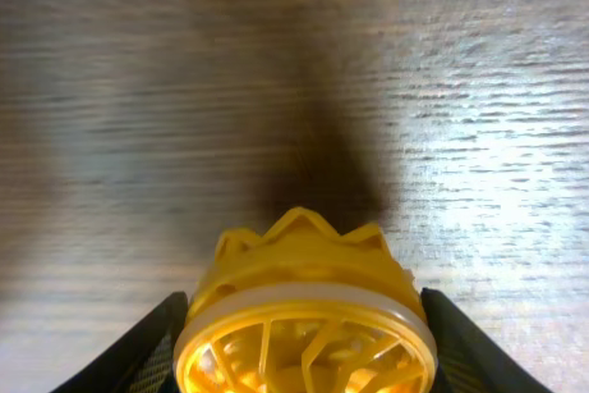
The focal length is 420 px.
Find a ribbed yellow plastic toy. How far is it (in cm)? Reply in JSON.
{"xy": [305, 319], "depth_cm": 7.2}
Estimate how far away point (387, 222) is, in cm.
10.5
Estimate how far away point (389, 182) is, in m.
0.098
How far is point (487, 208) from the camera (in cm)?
10.1
